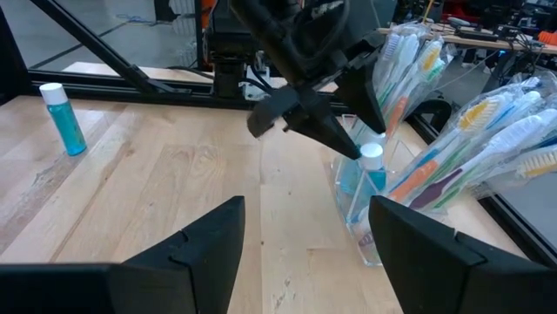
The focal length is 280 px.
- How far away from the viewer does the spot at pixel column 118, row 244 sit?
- 10.7 in
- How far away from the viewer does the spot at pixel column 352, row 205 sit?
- 12.1 in
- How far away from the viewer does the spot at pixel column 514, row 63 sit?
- 90.5 in
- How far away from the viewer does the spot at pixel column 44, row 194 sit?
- 12.3 in
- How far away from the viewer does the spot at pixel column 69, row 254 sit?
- 10.2 in
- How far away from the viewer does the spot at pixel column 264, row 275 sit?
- 10.4 in
